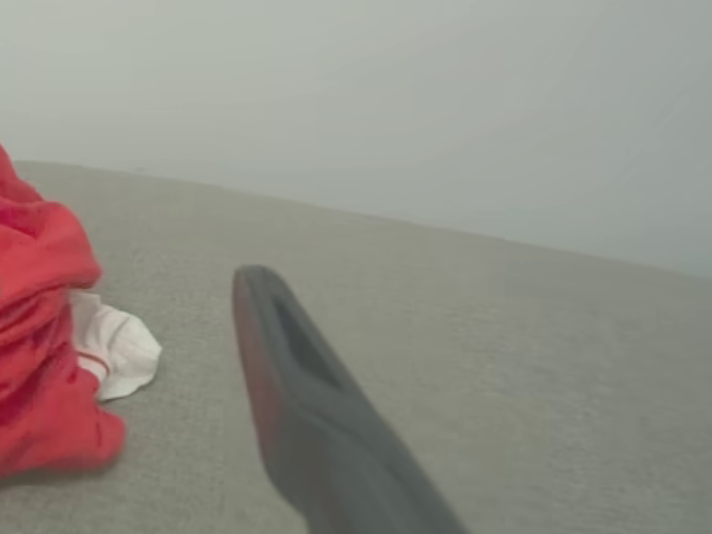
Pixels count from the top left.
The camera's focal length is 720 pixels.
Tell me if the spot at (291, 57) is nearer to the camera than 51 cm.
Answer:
Nope.
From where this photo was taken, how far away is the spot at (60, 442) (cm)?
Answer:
23.7 cm.
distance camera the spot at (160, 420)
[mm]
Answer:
287 mm.
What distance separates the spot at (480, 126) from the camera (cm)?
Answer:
66.8 cm.
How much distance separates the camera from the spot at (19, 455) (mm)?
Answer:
231 mm.
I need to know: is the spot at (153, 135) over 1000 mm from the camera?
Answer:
Nope.
